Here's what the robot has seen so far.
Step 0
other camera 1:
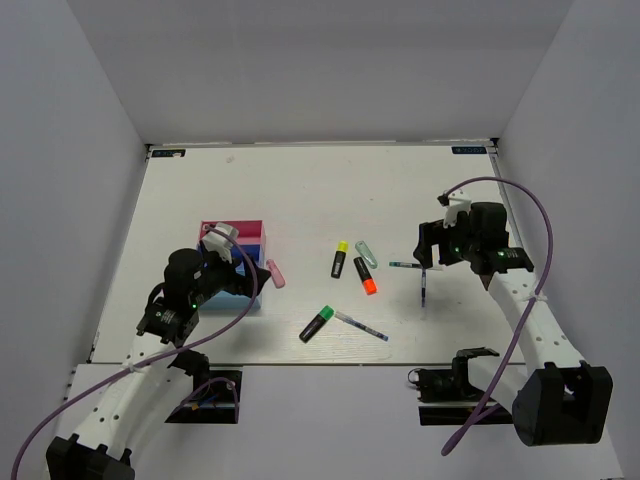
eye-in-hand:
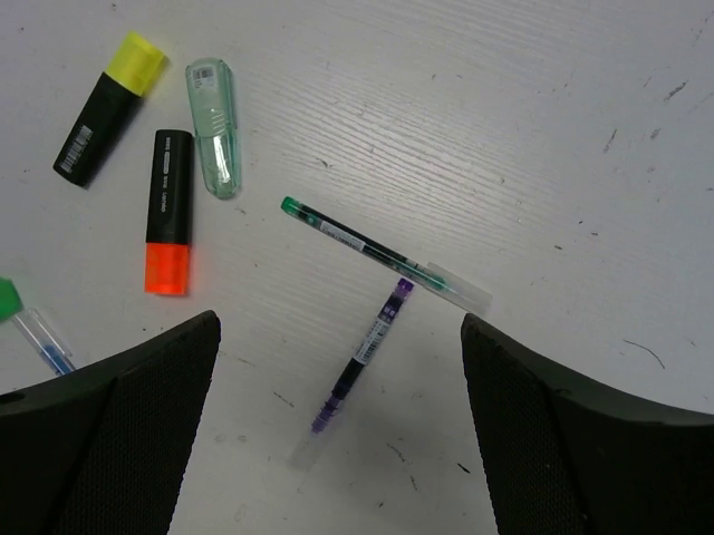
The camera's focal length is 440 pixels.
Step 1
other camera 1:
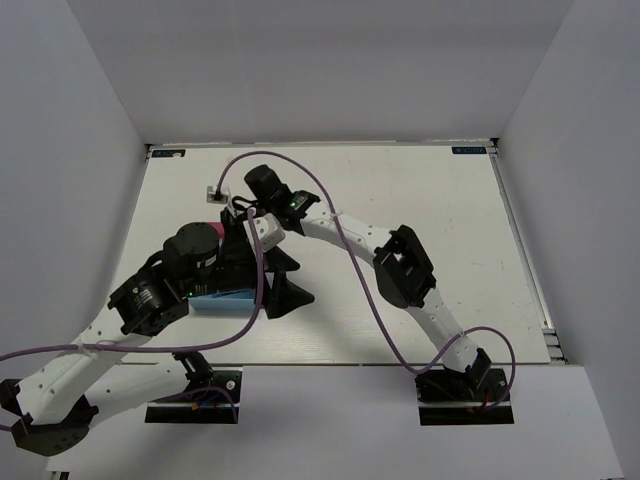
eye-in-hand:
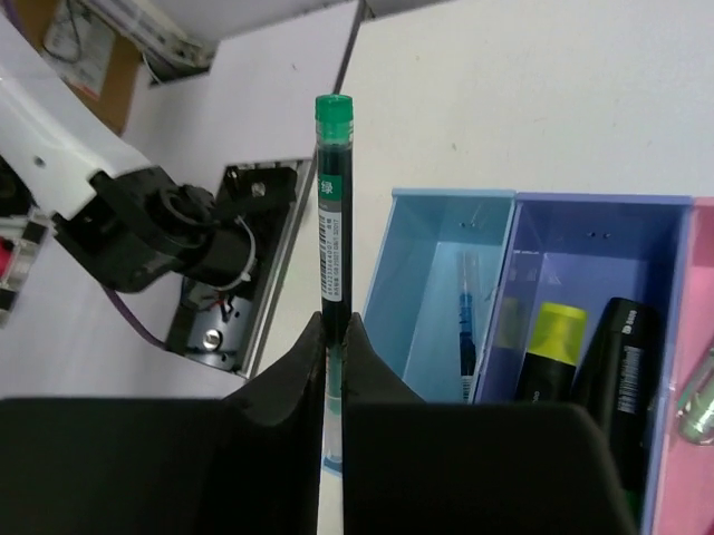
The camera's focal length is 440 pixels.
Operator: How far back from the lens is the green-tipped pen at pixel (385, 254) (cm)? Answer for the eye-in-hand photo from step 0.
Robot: ~26.8 centimetres
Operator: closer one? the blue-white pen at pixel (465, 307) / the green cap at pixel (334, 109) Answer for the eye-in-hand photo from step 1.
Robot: the green cap
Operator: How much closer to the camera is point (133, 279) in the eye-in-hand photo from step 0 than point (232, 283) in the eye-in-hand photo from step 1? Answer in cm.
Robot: 9.3 centimetres
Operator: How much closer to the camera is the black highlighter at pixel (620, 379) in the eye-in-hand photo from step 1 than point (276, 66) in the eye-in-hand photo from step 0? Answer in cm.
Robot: 6.1 centimetres
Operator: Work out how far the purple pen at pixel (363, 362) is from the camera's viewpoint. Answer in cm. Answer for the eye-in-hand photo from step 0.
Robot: ~27.0 centimetres
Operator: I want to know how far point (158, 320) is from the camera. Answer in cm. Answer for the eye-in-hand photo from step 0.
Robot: ~29.4 centimetres
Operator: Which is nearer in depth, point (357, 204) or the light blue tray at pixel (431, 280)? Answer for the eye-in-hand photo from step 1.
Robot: the light blue tray at pixel (431, 280)
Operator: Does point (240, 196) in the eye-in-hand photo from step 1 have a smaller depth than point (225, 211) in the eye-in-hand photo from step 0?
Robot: nope
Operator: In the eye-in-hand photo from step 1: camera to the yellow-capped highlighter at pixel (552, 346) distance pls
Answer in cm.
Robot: ~24.6 centimetres
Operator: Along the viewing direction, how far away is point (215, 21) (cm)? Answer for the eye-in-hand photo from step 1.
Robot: ~55.2 centimetres
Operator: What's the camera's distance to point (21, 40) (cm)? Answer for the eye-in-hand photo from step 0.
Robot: ~29.6 centimetres
